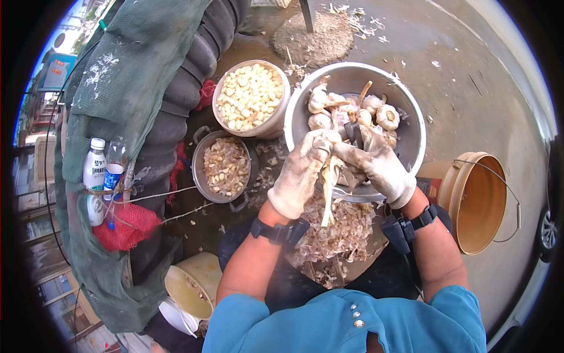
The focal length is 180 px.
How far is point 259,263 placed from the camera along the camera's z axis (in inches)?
10.90

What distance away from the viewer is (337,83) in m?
0.397

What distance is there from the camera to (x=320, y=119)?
39.0 cm

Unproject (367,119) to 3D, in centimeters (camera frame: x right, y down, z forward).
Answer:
(17.9, -13.8, 36.5)

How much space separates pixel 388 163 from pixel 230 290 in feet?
1.079

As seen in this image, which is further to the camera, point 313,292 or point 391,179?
point 313,292

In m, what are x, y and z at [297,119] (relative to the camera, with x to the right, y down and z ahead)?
(0.023, -0.138, 0.398)

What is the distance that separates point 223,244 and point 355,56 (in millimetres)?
890

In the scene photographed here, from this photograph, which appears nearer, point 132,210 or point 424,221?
point 424,221

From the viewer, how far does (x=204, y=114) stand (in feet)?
2.752

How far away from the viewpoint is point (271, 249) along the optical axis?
0.938 feet

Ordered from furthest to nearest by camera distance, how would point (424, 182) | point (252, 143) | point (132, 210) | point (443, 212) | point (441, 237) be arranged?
1. point (252, 143)
2. point (424, 182)
3. point (132, 210)
4. point (443, 212)
5. point (441, 237)

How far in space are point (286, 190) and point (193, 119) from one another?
0.853 meters

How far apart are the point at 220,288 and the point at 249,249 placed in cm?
10.7

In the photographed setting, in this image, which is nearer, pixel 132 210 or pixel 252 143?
pixel 132 210

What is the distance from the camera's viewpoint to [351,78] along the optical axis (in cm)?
37.5

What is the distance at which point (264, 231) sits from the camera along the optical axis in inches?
10.67

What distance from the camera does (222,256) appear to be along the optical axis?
1.092 feet

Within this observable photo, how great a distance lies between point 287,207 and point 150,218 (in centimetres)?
35.2

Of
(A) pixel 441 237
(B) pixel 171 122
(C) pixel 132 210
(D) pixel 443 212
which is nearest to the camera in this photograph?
(A) pixel 441 237

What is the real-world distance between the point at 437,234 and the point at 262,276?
308 millimetres

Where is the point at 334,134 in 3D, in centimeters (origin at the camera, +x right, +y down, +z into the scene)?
(7.3, -7.1, 27.1)

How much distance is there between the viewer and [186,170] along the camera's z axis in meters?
0.880
